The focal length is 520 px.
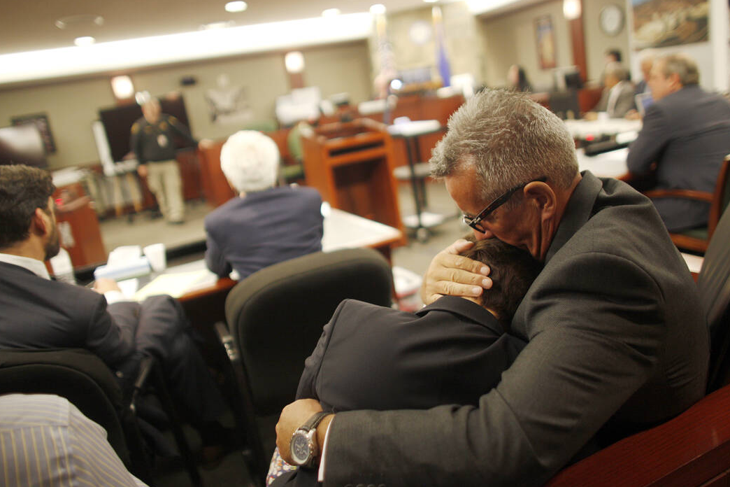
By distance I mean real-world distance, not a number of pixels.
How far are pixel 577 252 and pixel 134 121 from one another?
9.87 meters

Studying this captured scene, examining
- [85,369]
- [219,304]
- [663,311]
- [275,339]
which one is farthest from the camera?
[219,304]

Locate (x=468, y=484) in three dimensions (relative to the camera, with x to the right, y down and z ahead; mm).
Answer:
(142, 330, 710)

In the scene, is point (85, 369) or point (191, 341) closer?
point (85, 369)

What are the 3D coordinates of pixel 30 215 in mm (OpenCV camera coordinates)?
(-1057, -88, 1658)

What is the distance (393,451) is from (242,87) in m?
10.4

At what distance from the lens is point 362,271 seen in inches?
62.0

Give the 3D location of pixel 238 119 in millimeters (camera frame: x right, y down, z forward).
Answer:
(-2534, -2499, 10439)

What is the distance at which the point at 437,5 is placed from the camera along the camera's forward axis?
10034 mm

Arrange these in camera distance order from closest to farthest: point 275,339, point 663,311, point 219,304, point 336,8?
point 663,311 → point 275,339 → point 219,304 → point 336,8

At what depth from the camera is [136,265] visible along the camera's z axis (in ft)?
8.05

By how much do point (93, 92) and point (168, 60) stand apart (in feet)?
4.71

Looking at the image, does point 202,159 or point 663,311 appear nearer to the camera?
point 663,311

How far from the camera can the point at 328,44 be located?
1068cm

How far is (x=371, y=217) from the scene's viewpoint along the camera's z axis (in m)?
4.91

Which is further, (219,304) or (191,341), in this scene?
(219,304)

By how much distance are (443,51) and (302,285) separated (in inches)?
352

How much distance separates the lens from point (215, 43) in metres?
9.62

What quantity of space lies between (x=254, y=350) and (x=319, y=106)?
827cm

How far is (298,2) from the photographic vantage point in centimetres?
703

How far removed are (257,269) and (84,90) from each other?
889 centimetres

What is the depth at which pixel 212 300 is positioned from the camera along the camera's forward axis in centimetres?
271

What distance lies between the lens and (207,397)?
2210 millimetres
